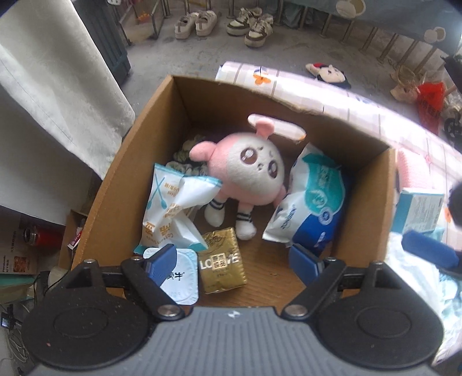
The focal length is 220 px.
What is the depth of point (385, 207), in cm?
17.9
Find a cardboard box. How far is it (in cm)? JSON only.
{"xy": [121, 174], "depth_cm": 20.5}
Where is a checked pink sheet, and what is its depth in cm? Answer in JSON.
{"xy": [347, 106], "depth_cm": 33.8}
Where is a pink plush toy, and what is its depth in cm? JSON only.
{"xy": [246, 174], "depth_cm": 23.1}
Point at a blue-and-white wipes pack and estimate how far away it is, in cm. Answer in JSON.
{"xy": [315, 208], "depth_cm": 24.0}
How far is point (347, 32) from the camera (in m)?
0.910
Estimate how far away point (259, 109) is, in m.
0.244
